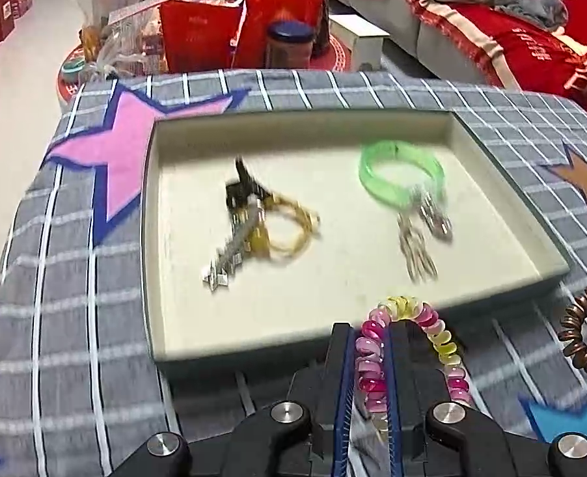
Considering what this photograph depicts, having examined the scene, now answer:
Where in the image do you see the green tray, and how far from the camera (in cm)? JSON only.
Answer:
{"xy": [522, 203], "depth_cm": 29.4}

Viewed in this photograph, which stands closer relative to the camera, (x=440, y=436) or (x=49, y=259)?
(x=440, y=436)

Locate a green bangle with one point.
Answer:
(402, 174)

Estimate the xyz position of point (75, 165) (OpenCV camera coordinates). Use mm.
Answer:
(-200, -63, 322)

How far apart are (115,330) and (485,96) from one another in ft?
1.701

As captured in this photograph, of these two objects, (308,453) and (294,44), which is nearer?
(308,453)

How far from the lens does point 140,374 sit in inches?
8.25

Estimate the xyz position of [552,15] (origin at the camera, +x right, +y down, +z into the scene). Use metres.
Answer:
(1.028, -0.943, 1.223)

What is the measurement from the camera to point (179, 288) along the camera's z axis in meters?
0.249

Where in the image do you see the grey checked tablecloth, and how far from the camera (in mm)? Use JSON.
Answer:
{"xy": [60, 359], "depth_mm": 208}

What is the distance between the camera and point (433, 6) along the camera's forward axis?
1.323m

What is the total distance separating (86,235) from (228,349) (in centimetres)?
15.7

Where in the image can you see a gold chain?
[261, 234]

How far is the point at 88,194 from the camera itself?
0.978ft

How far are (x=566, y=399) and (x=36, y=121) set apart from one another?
1.742m

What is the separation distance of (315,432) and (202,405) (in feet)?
0.488

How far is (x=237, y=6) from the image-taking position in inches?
24.51

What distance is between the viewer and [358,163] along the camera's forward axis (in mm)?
335

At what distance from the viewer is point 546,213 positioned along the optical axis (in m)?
0.333

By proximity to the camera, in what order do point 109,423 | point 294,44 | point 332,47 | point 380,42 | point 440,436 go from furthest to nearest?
point 380,42, point 332,47, point 294,44, point 109,423, point 440,436

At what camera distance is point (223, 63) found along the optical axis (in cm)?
69.8
